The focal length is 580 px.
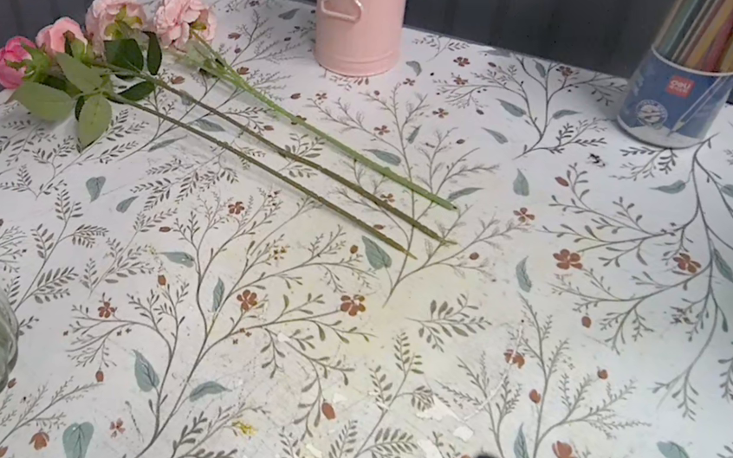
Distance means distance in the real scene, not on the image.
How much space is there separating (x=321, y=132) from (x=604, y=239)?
0.234 metres

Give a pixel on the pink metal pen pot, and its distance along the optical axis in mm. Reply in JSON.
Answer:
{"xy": [359, 15], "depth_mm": 584}

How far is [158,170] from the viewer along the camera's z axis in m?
0.508

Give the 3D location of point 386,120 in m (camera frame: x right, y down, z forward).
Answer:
(0.015, -0.100, 0.590)

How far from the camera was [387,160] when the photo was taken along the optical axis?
1.809 feet

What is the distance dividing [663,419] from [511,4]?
0.460 m

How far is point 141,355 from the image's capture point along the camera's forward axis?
390 millimetres

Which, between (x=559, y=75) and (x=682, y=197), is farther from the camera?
(x=559, y=75)

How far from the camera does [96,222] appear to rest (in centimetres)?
45.9

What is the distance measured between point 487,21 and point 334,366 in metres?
0.495

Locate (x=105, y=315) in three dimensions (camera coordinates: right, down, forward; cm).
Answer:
(-19.0, 6.2, 40.4)

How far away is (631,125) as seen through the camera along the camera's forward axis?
598 millimetres

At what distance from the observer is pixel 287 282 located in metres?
0.448

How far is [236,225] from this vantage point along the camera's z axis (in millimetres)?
479

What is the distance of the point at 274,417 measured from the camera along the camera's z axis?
14.98 inches

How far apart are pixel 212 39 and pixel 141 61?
0.382ft

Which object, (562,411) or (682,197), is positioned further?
(682,197)

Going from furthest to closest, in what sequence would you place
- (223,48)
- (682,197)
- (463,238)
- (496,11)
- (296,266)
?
(496,11)
(223,48)
(682,197)
(463,238)
(296,266)
